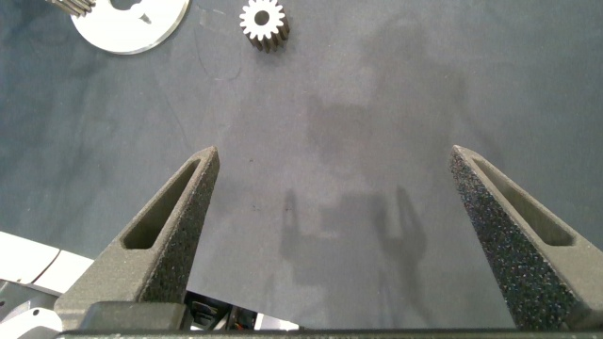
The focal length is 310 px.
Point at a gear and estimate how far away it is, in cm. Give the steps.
Position in the image: (265, 24)
Endpoints: (241, 26), (288, 26)
Size in the image = 288 - 241 = 47 px
Physical size ~ 4.3 cm
Distance from the camera = focal length * physical size / size in the image = 310 * 4.3 / 47 = 28.4 cm
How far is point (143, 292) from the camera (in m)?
0.068
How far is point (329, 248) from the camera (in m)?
0.284
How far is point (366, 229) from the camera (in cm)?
28.0
